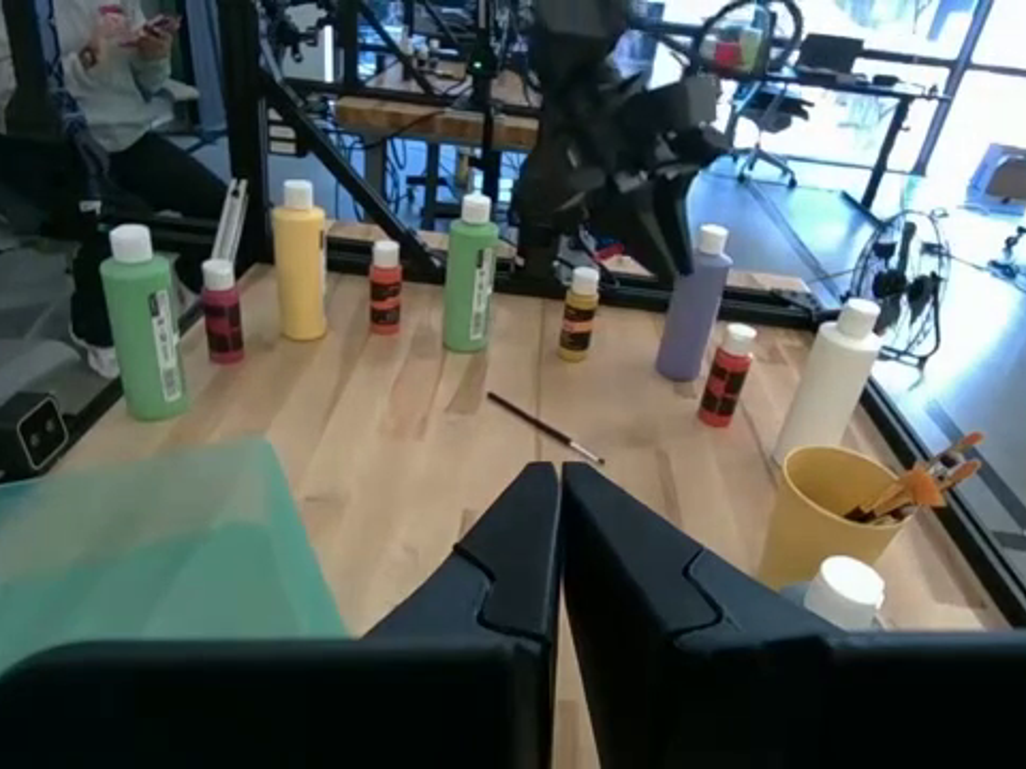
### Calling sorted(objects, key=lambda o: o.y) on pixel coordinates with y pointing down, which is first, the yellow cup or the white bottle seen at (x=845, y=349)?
The white bottle

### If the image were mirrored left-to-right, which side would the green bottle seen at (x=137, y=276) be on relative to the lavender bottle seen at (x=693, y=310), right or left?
Right

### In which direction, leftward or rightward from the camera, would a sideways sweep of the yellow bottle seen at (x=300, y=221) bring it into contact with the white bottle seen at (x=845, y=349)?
Rightward

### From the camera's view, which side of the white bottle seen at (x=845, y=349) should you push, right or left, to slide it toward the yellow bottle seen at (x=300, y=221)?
Right

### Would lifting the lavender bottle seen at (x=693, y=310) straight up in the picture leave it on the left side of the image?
No

